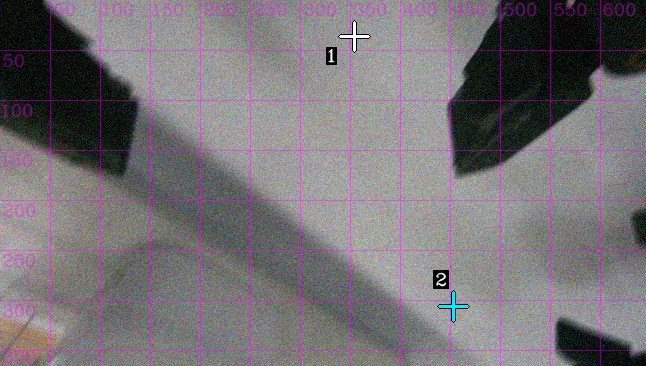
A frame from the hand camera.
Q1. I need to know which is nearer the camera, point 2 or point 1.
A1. The closer one is point 1.

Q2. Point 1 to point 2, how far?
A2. I'd say 243mm.

